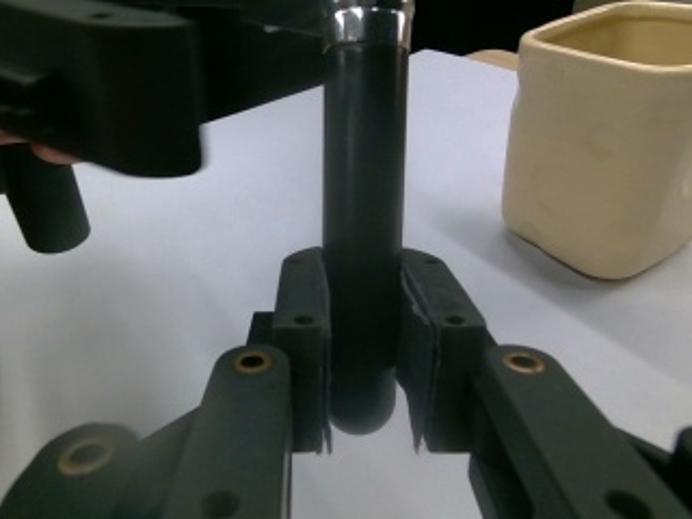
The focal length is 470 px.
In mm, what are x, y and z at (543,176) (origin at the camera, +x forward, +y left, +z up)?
(238, -97, 41)

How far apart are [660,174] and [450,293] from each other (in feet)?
0.558

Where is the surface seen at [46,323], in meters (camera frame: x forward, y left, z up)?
(0.266, 0.177, -0.038)

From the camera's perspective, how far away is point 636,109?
0.611 ft

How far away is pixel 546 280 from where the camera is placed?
25.2cm

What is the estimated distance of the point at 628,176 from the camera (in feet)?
0.663

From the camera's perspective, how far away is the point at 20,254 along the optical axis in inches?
12.86

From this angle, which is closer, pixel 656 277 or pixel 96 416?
pixel 96 416

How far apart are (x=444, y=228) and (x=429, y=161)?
0.288ft

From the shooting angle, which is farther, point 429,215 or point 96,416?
point 429,215

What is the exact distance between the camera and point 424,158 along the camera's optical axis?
36.7cm

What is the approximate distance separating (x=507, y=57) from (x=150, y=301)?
516 mm

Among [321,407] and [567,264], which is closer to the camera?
[321,407]

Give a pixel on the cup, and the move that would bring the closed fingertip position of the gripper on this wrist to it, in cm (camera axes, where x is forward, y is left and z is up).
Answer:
(617, 141), offset (8.5, -10.9, 5.5)

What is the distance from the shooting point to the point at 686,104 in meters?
0.182

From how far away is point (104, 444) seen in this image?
5.6 cm

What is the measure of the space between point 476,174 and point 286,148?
0.166m

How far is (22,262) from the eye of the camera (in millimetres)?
318

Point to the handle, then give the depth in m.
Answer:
[364, 217], 0.076 m
